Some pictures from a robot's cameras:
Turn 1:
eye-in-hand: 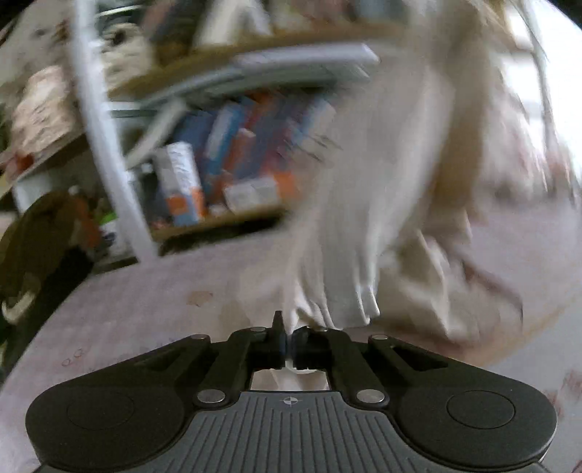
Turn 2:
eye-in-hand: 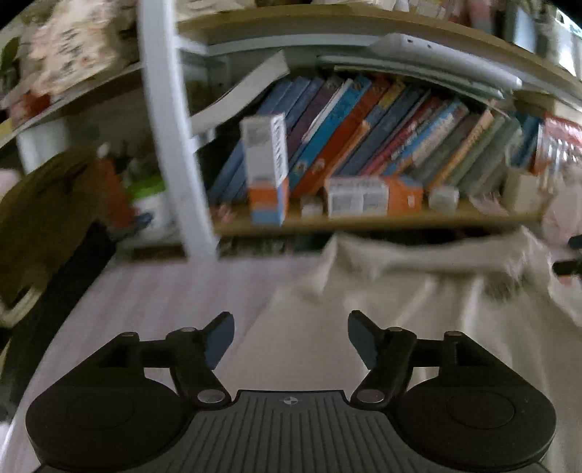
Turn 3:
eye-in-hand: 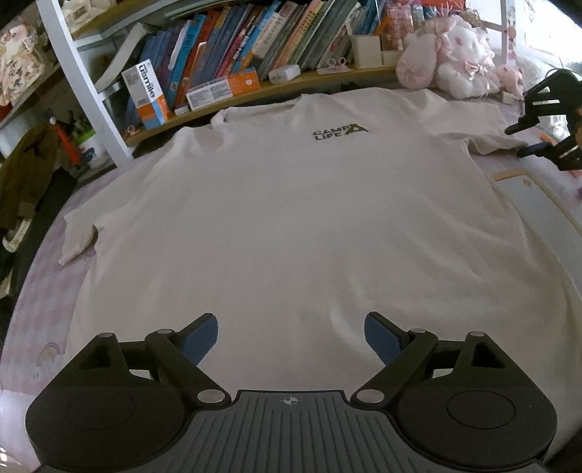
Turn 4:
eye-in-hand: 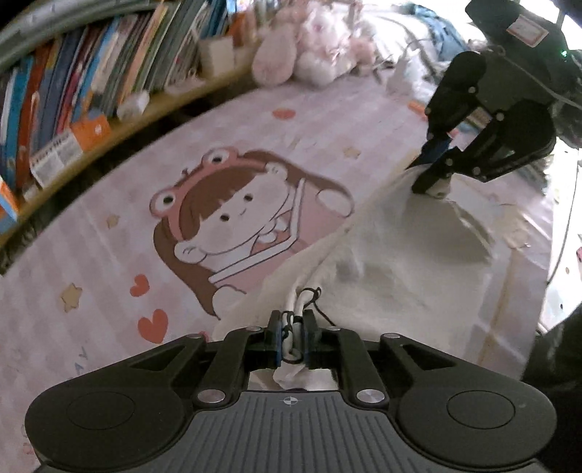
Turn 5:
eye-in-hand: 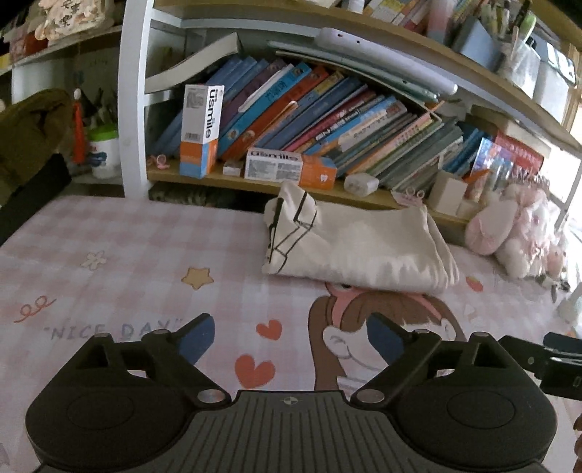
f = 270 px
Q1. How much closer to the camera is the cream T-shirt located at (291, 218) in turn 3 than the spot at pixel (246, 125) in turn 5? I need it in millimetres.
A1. 150 mm

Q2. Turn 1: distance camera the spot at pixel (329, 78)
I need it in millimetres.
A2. 381 mm

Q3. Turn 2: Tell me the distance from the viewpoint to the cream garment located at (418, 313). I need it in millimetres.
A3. 261 mm

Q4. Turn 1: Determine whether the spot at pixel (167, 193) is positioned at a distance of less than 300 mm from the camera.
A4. no

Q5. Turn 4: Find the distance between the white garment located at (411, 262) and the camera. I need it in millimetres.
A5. 214 mm

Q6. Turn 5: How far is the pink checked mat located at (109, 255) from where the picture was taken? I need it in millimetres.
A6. 277 mm

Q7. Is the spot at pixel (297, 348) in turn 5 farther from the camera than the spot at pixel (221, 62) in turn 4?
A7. no

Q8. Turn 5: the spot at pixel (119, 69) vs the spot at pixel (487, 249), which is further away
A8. the spot at pixel (487, 249)

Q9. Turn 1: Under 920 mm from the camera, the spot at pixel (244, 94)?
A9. yes

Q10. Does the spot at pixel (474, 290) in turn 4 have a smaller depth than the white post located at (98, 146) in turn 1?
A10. yes

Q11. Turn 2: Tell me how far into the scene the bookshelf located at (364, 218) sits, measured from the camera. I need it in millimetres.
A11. 363 mm

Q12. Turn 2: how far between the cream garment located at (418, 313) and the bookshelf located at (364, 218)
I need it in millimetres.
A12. 154 mm

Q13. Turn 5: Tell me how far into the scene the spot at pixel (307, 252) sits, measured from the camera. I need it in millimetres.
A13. 279 mm

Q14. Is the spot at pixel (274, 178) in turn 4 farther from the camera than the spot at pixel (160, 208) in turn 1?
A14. no

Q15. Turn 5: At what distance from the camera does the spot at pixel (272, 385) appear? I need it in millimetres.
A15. 197 mm

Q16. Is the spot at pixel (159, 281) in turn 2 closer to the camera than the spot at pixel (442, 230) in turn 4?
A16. no

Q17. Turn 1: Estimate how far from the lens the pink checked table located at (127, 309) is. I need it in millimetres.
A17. 323 mm

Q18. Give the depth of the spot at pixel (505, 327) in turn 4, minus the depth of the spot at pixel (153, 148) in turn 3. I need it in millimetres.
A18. -301 mm

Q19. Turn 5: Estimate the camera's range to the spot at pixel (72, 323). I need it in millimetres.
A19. 192 mm

